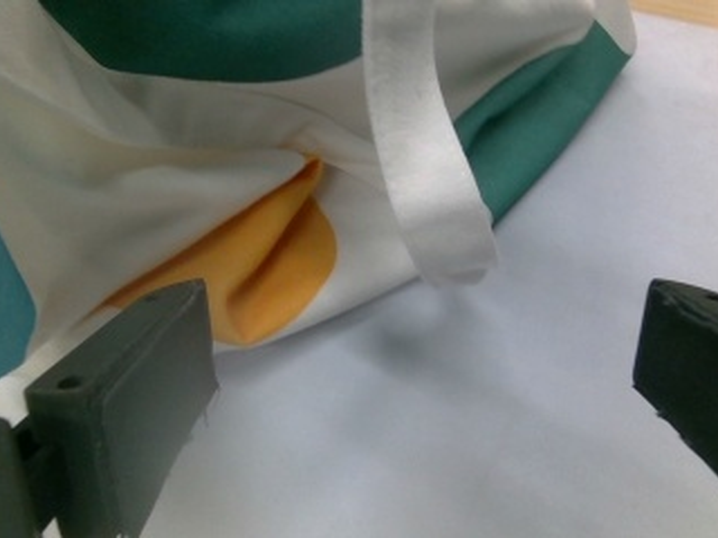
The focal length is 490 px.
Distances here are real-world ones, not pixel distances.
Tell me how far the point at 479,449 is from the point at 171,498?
0.105 m

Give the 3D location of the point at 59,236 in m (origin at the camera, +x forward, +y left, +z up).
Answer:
(0.152, 0.091, 0.010)

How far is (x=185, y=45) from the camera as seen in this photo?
5.46 inches

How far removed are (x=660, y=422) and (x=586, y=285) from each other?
0.057 metres

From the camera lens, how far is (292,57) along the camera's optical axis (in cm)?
15.0

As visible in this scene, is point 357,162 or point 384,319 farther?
point 357,162

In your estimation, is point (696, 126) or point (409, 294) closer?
point (409, 294)

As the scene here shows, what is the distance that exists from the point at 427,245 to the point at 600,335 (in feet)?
0.296

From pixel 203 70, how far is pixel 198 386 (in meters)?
0.101

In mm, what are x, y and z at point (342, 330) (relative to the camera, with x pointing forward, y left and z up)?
(195, 6, -25)

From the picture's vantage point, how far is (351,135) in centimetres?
21.1

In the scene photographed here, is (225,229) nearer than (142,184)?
No

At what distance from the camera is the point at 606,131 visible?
24.5cm

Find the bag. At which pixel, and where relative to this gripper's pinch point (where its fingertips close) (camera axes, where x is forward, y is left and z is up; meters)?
(182, 191), offset (0.058, 0.074, 0.035)

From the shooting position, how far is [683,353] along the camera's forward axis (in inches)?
3.09

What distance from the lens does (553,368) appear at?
174mm

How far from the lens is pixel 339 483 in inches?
6.36

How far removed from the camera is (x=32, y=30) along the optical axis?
113 mm
